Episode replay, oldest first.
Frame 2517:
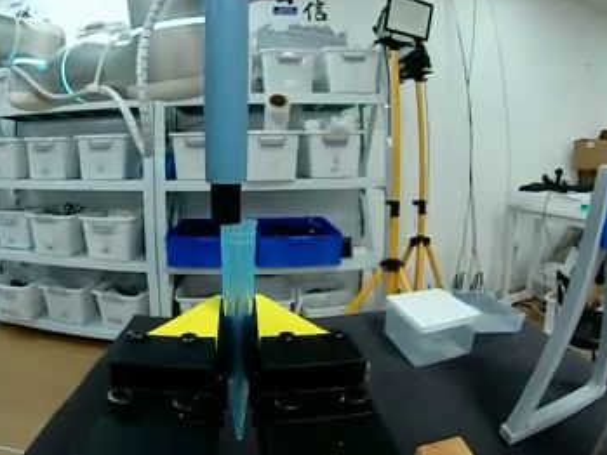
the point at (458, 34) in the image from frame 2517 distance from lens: 2.30 m.
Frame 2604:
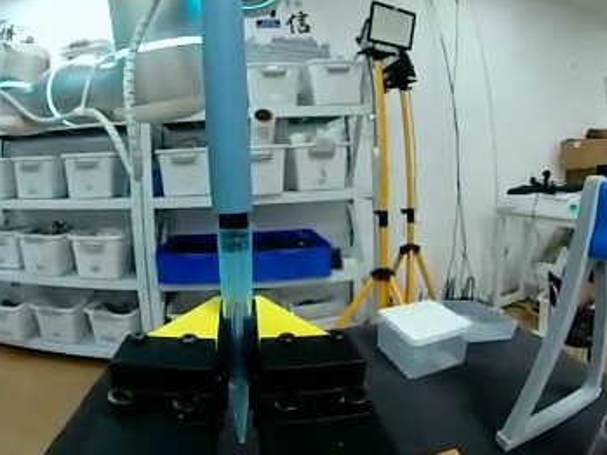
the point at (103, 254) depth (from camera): 1.63 m.
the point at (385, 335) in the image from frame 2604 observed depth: 0.55 m.
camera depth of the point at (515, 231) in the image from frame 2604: 2.60 m.
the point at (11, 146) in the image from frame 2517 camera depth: 1.50 m.
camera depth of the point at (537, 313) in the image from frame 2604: 2.18 m.
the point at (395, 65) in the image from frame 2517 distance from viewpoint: 1.61 m.
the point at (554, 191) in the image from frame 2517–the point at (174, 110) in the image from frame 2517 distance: 2.34 m.
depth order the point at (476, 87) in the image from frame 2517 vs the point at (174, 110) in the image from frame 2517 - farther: The point at (476, 87) in the image from frame 2517.
